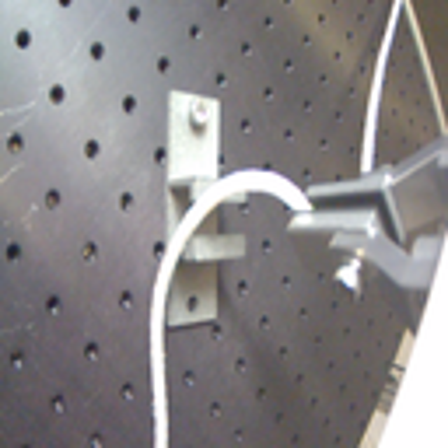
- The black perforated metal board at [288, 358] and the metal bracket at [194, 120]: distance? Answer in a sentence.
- My estimate is 13.0 centimetres.
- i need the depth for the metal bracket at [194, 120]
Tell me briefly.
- Roughly 17.7 centimetres from the viewpoint.
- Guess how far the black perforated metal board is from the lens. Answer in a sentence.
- That's 23.2 centimetres.
